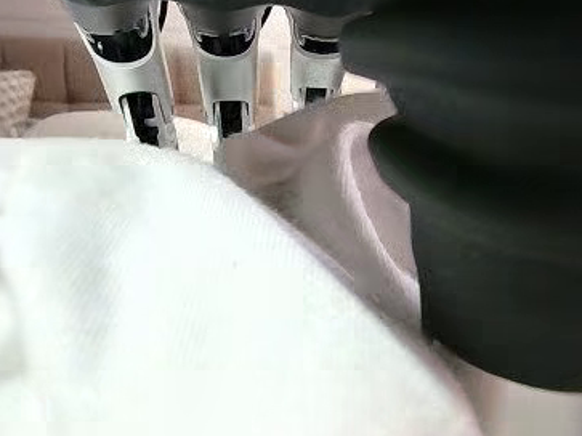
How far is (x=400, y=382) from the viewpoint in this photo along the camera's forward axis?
71 millimetres

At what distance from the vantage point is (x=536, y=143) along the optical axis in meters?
0.049

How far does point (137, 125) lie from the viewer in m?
0.124

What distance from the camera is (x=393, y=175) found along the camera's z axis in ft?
0.197

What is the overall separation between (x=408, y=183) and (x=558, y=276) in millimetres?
19

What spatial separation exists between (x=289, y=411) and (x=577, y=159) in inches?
1.90

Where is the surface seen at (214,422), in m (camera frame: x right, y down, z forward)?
(-0.012, 0.031, 0.071)

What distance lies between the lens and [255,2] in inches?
2.87

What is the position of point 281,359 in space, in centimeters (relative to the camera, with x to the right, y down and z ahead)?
(-0.2, 2.2, 7.5)

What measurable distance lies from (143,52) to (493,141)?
7.6 centimetres

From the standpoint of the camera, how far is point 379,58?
5.3 cm

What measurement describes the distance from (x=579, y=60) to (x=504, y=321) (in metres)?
0.031

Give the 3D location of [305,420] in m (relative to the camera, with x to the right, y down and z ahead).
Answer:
(0.002, 0.029, 0.069)

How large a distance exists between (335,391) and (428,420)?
0.53 inches

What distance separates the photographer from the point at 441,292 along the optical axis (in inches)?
2.55

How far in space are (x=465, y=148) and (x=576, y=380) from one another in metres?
0.034

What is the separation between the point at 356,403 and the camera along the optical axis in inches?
2.73

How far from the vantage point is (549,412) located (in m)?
0.068
